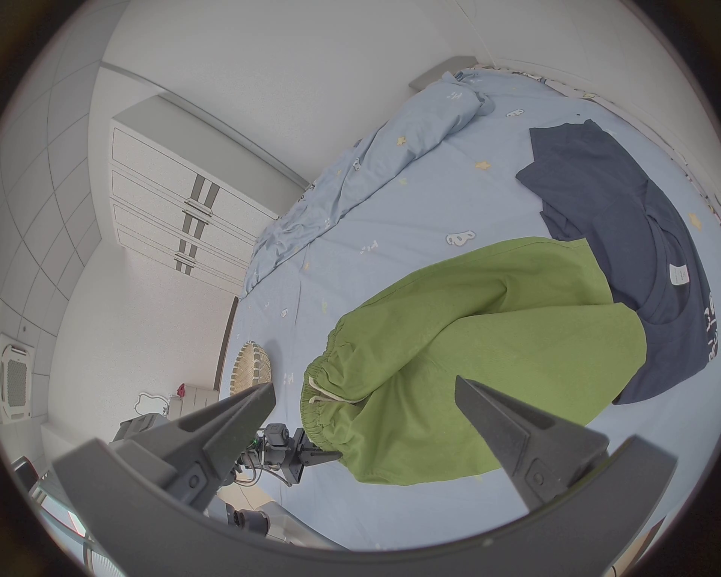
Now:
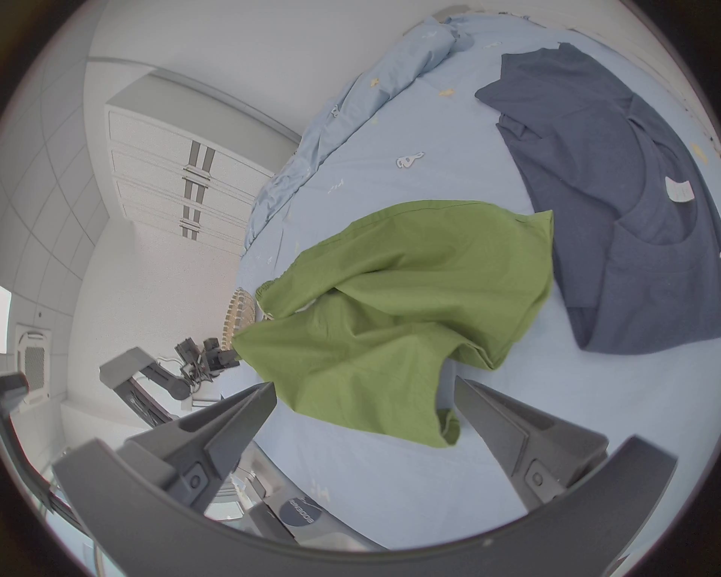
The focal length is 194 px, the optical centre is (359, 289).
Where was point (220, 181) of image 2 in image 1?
[221, 219]
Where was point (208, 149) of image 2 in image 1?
[213, 185]
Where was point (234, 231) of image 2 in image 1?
[230, 269]
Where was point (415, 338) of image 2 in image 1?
hidden
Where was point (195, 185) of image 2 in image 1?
[195, 219]
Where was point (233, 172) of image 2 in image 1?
[236, 211]
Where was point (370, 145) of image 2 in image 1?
[405, 209]
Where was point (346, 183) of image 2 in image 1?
[382, 247]
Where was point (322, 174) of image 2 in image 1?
[345, 229]
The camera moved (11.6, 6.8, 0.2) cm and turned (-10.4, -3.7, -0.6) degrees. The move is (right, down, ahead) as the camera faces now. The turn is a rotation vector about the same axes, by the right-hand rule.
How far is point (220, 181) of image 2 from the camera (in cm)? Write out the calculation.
In image 1: (221, 219)
Lens distortion: too large to triangulate
Depth by eye ≈ 119.5 cm
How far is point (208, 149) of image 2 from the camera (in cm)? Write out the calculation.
In image 1: (213, 185)
Lens distortion: too large to triangulate
Depth by eye ≈ 92.5 cm
